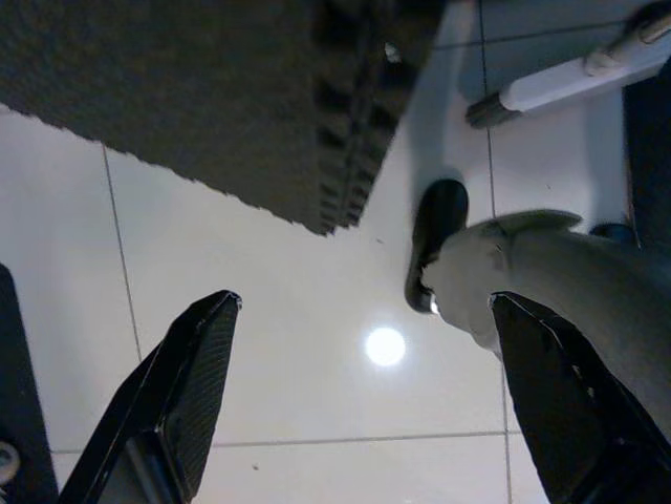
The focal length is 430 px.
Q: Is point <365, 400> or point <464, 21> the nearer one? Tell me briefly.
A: Point <464, 21>.
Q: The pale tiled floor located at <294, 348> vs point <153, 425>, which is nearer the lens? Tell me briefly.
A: Point <153, 425> is nearer.
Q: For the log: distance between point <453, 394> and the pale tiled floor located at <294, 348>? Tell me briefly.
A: ~24.9 cm
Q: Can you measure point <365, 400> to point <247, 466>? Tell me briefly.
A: It's about 21.9 cm.
